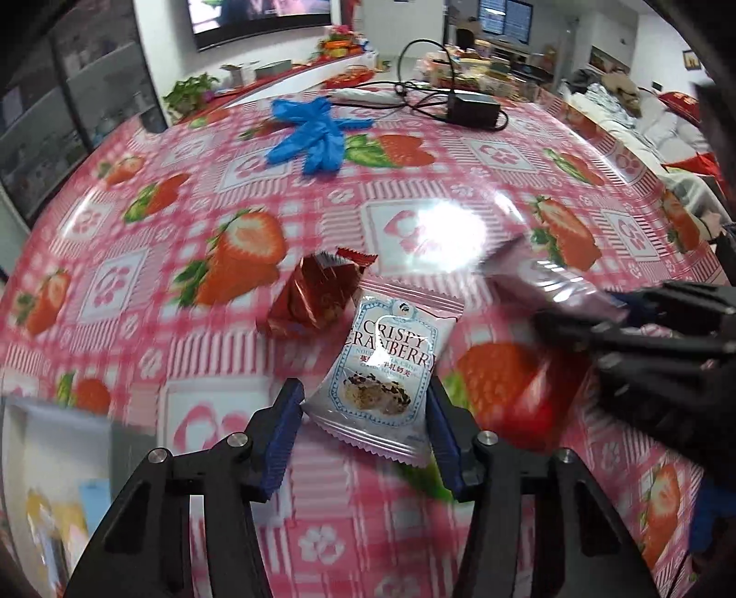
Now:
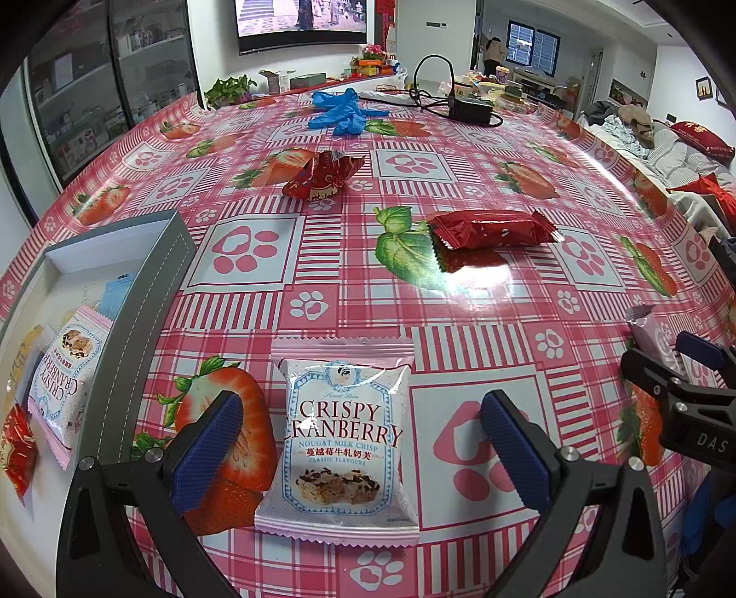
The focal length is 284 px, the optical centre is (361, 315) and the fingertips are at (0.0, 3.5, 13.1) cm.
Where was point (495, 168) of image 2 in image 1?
[527, 215]
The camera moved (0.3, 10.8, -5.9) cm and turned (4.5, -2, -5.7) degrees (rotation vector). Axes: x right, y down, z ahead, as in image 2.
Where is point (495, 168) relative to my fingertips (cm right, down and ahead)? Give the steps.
Same point in image 1: (527, 215)
Lens distortion: too large to triangulate
Estimated depth ≈ 24.9 cm
Right of the camera ≈ 14.4 cm
Down from the camera ≈ -15.8 cm
Offset = (right, down, depth) - fingertips = (14.4, -15.8, 24.9) - (0.0, 3.5, 13.1) = (14.4, -19.3, 11.8) cm
Would closing now pinch that exact spot? no
